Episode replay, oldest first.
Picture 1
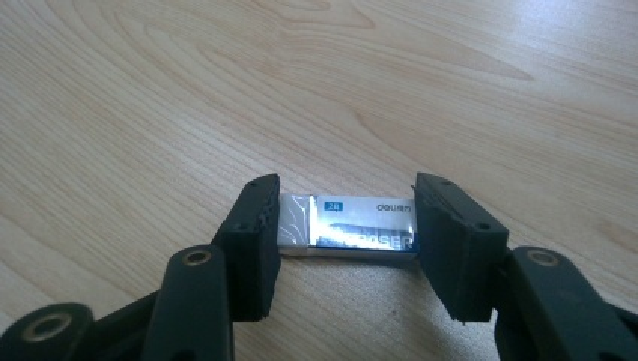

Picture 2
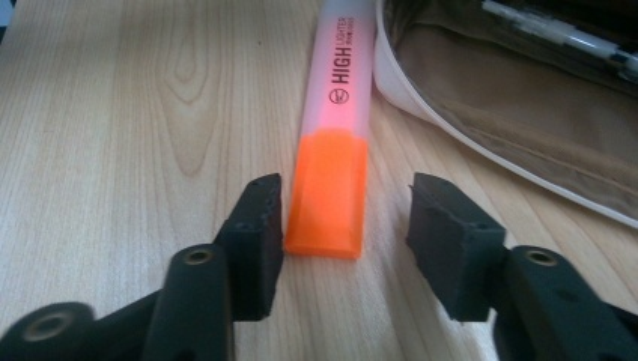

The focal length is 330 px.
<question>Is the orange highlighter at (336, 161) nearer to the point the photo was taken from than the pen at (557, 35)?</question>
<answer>yes</answer>
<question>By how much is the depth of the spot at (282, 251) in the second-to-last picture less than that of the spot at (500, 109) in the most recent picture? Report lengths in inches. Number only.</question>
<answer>1.6</answer>
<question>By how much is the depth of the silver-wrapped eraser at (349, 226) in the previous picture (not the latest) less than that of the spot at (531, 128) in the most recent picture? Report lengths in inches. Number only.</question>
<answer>1.5</answer>
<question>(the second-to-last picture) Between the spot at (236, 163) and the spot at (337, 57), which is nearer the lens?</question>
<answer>spot at (236, 163)</answer>
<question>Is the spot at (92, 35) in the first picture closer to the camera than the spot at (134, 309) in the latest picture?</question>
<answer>no</answer>
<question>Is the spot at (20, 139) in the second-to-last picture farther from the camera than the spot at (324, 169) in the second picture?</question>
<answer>yes</answer>
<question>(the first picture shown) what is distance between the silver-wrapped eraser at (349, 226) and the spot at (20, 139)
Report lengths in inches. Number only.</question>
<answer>5.7</answer>
